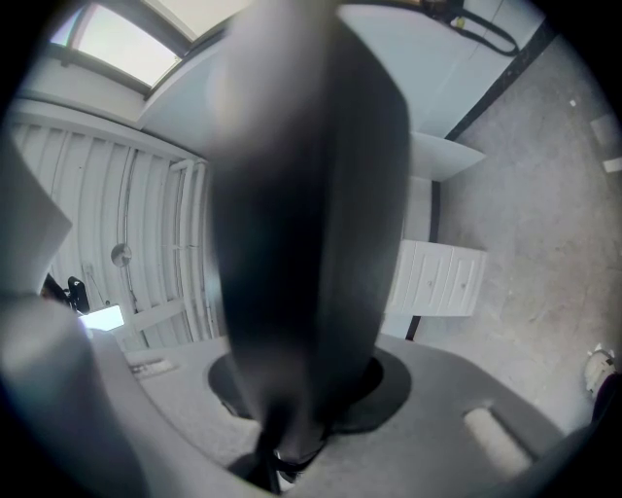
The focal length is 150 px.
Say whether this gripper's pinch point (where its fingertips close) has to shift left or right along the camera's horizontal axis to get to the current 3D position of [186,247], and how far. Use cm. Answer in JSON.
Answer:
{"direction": "left", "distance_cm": 142.8}

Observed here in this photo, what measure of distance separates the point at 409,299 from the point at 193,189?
2.245 metres

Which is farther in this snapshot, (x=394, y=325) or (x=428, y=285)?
(x=394, y=325)

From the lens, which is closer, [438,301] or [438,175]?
[438,301]

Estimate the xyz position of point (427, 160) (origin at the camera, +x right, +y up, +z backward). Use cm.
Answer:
(83.8, 65.0, -80.8)

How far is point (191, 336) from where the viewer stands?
4.842 feet

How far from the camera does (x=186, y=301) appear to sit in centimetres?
137.3

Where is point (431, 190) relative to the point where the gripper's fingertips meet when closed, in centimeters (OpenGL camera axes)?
(110.1, 59.6, -97.3)

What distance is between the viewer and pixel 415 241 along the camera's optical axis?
63.6 cm

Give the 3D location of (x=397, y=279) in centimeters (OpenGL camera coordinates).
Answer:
(43.1, -15.4, -66.8)

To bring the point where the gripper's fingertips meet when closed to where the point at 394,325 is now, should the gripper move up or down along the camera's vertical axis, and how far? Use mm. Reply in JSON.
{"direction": "down", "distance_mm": 720}

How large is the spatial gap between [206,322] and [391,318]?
2306 millimetres

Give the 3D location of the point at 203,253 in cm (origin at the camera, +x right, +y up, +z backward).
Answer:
(-137.5, -5.4, -160.8)

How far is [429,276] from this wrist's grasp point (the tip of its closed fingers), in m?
0.807

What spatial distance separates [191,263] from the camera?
147.0 centimetres

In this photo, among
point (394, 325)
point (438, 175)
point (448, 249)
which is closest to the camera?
point (448, 249)

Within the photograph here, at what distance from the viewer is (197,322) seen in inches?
62.20

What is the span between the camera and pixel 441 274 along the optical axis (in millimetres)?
614

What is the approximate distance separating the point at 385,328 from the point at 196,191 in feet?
8.457

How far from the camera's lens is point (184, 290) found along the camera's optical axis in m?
1.355

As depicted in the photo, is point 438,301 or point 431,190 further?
point 431,190

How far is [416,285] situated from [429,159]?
90.0cm

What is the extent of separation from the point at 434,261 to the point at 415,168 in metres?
0.842

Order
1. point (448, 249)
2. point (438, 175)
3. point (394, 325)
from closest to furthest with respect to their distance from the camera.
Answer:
1. point (448, 249)
2. point (438, 175)
3. point (394, 325)

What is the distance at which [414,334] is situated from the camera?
3.990ft

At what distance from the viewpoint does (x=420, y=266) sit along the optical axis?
63.7cm

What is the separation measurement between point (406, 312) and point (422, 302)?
99 mm
